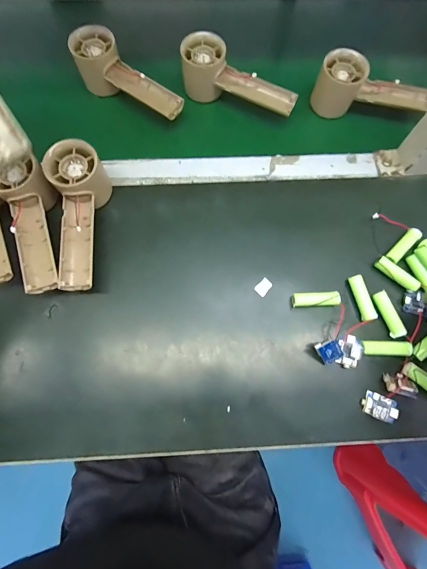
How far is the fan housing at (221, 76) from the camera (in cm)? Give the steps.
Opposite edges: (183, 39), (288, 117)
True size ≈ 17.1 cm
Size in the image = sqrt((288 - 183)^2 + (117 - 39)^2) = 131 px
Focal length ≈ 290 px
Distance = focal length * true size / size in the image = 290 * 17.1 / 131 = 37.9 cm
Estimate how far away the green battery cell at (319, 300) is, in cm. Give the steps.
Opposite edges: (290, 300), (341, 298)
True size ≈ 5.5 cm
Size in the image = sqrt((341 - 290)^2 + (300 - 298)^2) = 51 px
Distance = focal length * true size / size in the image = 290 * 5.5 / 51 = 31.3 cm
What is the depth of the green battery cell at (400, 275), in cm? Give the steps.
Opposite edges: (377, 260), (418, 289)
True size ≈ 5.7 cm
Size in the image = sqrt((418 - 377)^2 + (289 - 260)^2) = 50 px
Distance = focal length * true size / size in the image = 290 * 5.7 / 50 = 33.1 cm
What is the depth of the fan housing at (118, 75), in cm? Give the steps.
Opposite edges: (74, 30), (171, 121)
True size ≈ 17.3 cm
Size in the image = sqrt((171 - 74)^2 + (121 - 30)^2) = 133 px
Distance = focal length * true size / size in the image = 290 * 17.3 / 133 = 37.7 cm
